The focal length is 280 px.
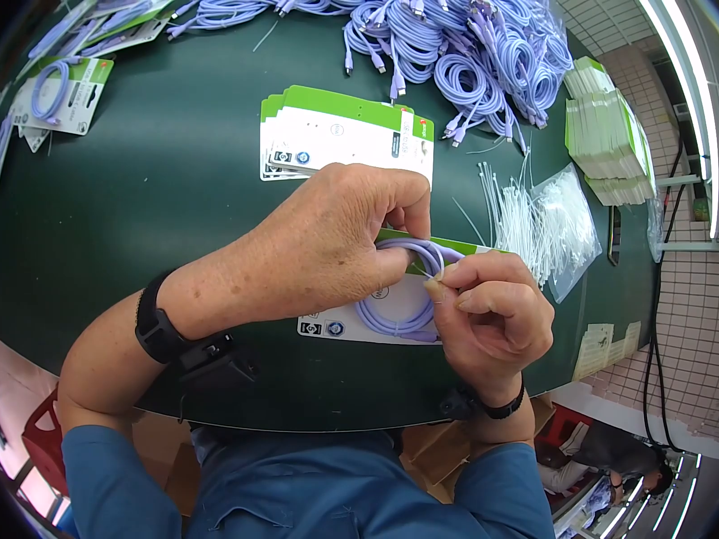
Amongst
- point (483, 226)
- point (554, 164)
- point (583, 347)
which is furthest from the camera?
point (583, 347)

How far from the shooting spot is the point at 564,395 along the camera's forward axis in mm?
1156

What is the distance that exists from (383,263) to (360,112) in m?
0.205

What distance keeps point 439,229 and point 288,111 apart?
221 millimetres

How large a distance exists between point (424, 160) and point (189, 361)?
0.310 metres

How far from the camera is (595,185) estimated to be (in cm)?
43.8

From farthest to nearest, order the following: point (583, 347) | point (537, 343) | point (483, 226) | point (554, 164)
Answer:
point (583, 347), point (554, 164), point (483, 226), point (537, 343)

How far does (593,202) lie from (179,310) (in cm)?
74.4

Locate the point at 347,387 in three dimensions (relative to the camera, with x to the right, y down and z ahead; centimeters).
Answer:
(-1.4, 13.0, 28.6)

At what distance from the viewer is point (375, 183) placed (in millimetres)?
141

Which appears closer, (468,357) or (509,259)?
(509,259)

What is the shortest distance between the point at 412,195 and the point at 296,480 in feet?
0.955

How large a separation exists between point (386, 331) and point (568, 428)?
2098 millimetres

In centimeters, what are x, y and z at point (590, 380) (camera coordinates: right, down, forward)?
(125.1, 61.3, 101.5)

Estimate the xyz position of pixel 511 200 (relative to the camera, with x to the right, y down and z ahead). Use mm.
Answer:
(219, -99, 349)

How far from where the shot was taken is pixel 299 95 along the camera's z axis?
25.3 cm

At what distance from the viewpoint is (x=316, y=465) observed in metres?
0.258

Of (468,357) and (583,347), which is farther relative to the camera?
(583,347)

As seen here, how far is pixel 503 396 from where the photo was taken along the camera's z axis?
214 mm

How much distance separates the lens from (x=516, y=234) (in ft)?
1.143

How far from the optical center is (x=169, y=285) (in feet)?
0.437

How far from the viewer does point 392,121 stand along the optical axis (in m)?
0.285

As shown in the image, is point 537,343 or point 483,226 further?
point 483,226
